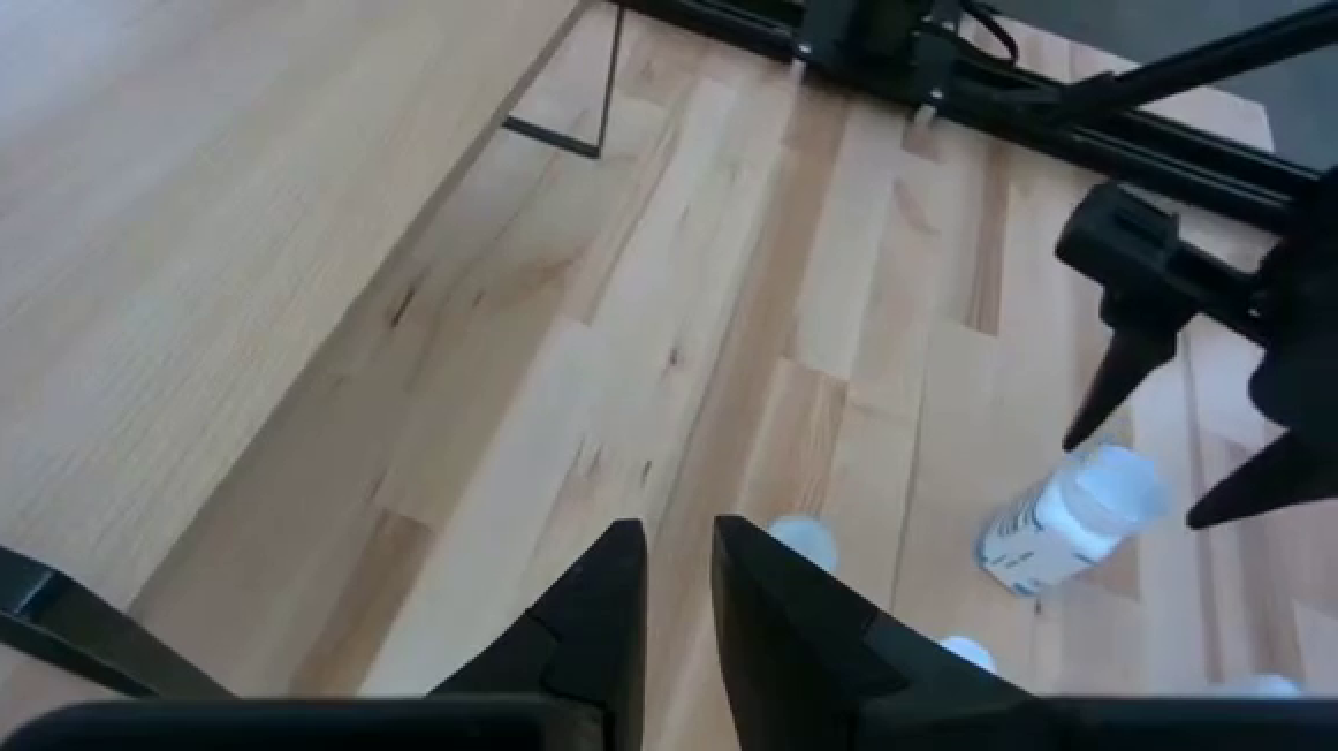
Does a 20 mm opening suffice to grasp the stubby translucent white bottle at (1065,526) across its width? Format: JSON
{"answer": false}
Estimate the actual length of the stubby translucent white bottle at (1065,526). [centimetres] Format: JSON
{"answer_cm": 9.0}
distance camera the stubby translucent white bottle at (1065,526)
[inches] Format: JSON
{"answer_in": 13.4}
